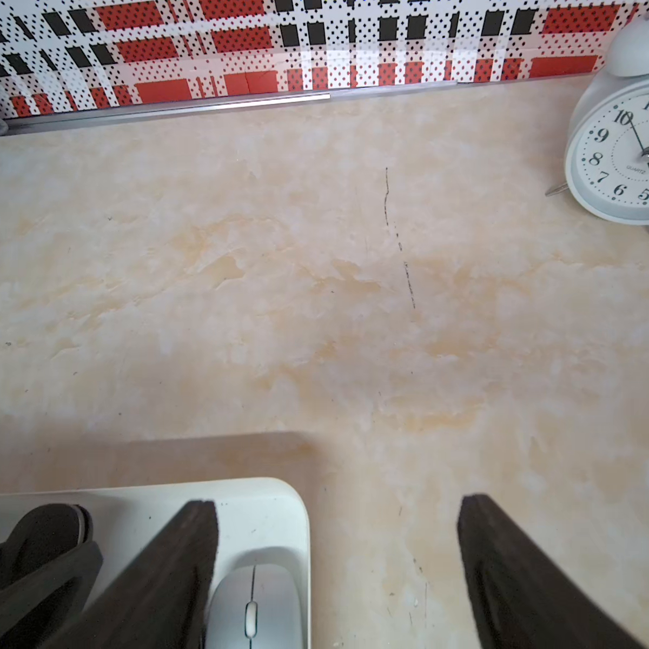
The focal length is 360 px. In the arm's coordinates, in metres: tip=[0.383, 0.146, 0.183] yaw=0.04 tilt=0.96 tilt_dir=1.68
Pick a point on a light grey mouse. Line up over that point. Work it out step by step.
Light grey mouse: at (255, 604)
Going straight down, the gripper lands at: (358, 529)
Gap right in the image ≈ -0.061 m
Gap up in the image ≈ -0.037 m
Image right, in the arm's axes = (cos(yaw), sin(yaw)) = (cos(0.04), sin(0.04)) = (0.999, 0.040)
Image up, in the arm's axes = (-sin(yaw), cos(yaw)) = (-0.040, 0.999)
Move = gap right × image right + gap up × image up = -0.061 × (0.999, 0.040) + (-0.037) × (-0.040, 0.999) = (-0.059, -0.039) m
Target = tip + move = (0.383, 0.146) + (-0.059, -0.039) = (0.324, 0.107) m
Distance to move = √((-0.059)² + (-0.039)²) = 0.071 m
Lined up before moving (within 0.02 m)? 0.071 ≥ 0.02, so no
